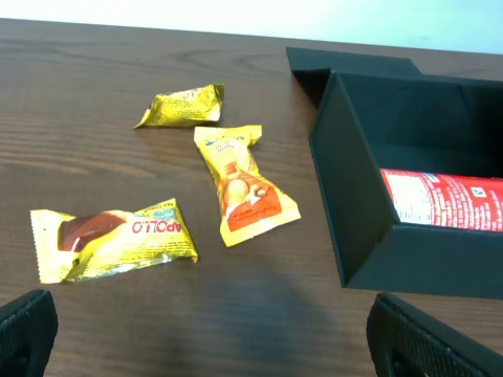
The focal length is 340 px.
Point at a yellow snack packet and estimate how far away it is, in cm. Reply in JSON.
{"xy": [190, 108], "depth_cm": 35.9}
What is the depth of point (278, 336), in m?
0.222
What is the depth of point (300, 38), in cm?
57.1
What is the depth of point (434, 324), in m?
0.073
